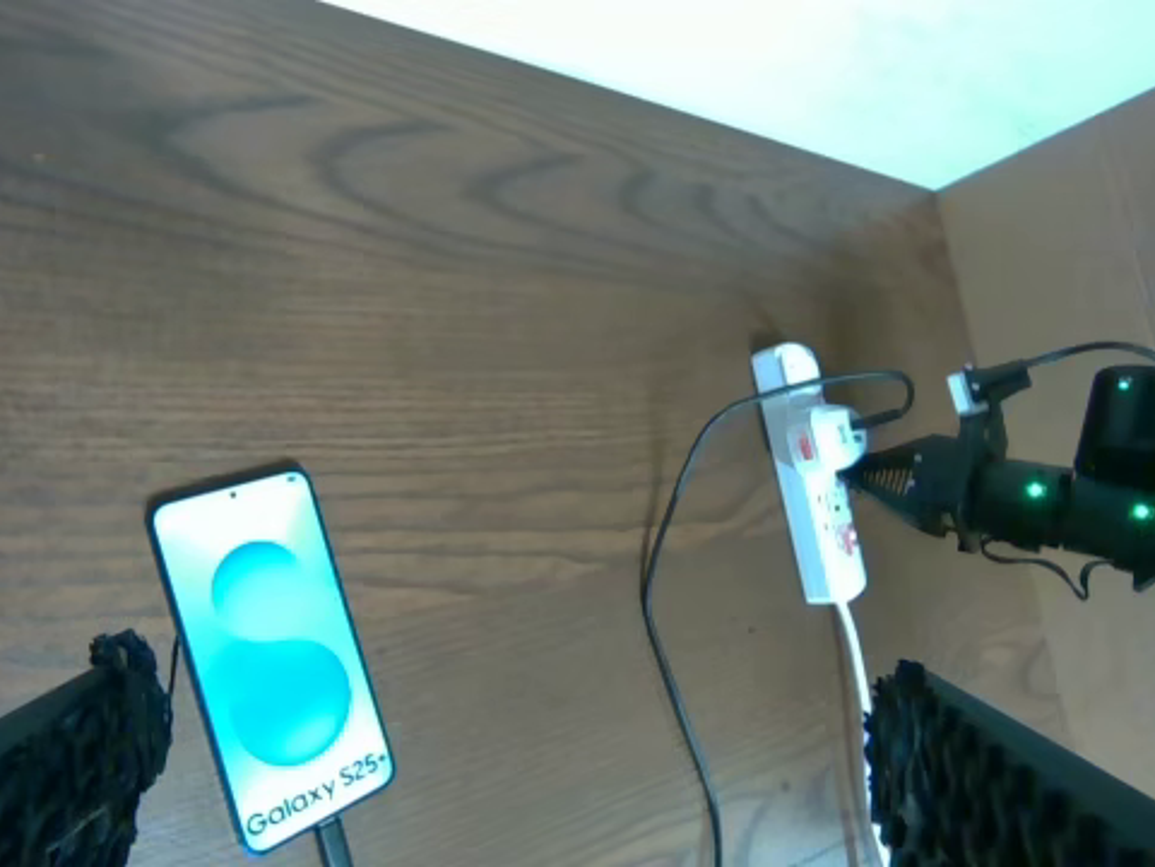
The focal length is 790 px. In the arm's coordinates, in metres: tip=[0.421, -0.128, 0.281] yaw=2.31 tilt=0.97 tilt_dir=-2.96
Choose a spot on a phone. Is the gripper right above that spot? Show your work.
Phone: pixel (237, 528)
Where the gripper would land: (87, 692)
Error right in the picture ≈ 0.048 m
Error up in the picture ≈ 0.071 m
Picture right, in the arm's axes = (cos(yaw), sin(yaw)) = (cos(2.31), sin(2.31)) = (-0.674, 0.739)
Picture up, in the arm's axes = (-sin(yaw), cos(yaw)) = (-0.739, -0.674)
Move = error right · picture right + error up · picture up = 0.048 · (-0.674, 0.739) + 0.071 · (-0.739, -0.674) = (-0.085, -0.012) m
Target = tip + move = (0.421, -0.128) + (-0.085, -0.012) = (0.336, -0.140) m
Length of the move = √((-0.085)² + (-0.012)²) = 0.086 m
Lined up (within 0.02 m)? 0.086 ≥ 0.02, so no
